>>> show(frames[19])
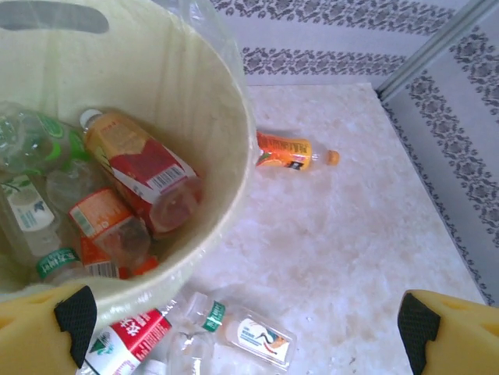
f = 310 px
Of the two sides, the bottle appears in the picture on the left.
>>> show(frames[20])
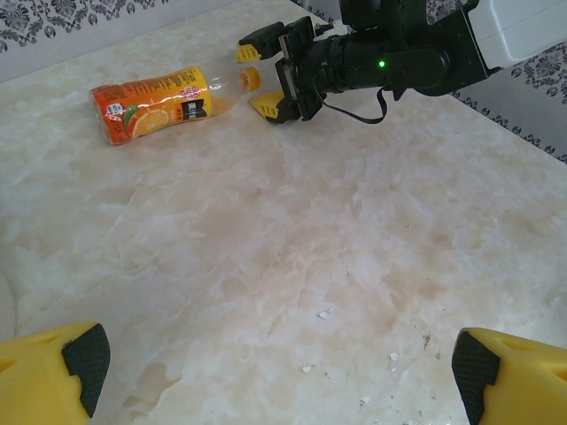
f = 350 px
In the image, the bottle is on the left.
